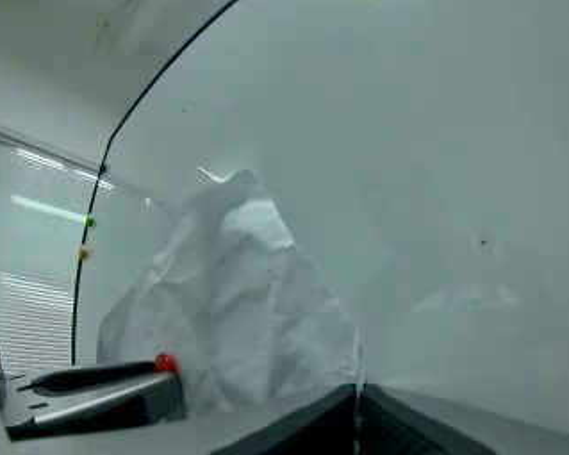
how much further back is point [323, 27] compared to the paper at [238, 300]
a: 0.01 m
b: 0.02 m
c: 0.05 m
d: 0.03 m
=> c
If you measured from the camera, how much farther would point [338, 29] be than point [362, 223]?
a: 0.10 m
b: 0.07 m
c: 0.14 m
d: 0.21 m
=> b
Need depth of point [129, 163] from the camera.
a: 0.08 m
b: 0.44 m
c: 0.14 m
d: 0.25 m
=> b
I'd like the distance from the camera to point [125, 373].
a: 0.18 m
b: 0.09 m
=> a
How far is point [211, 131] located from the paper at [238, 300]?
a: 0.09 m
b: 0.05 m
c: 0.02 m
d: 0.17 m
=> d
